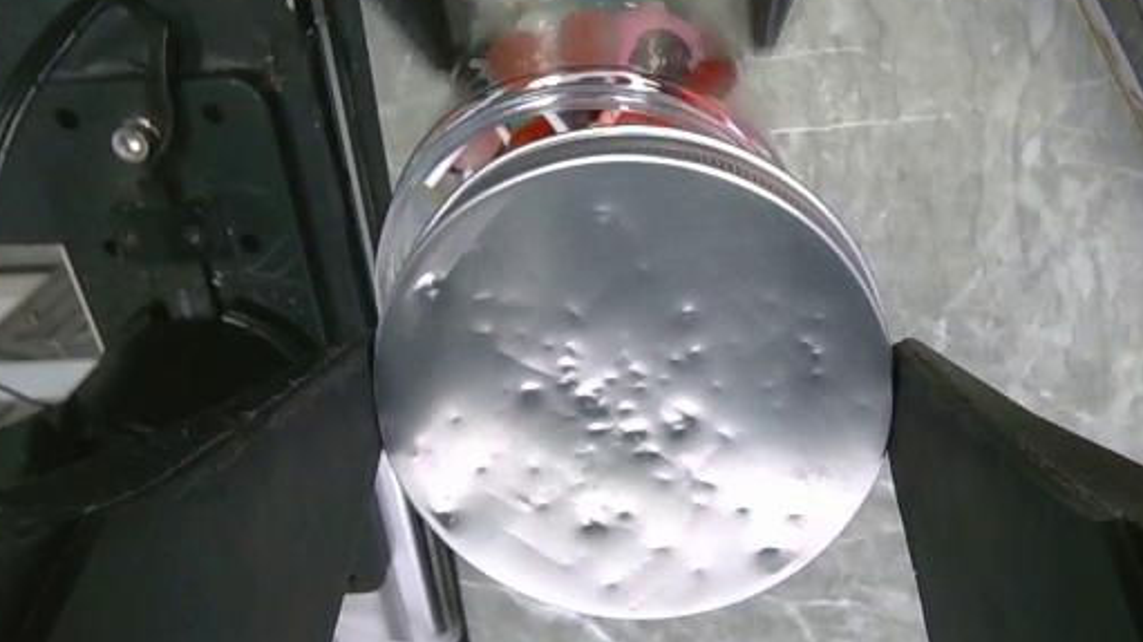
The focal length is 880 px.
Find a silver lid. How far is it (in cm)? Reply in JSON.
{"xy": [634, 343], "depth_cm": 13.4}
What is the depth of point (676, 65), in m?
0.217
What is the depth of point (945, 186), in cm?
26.9
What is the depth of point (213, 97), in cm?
24.1
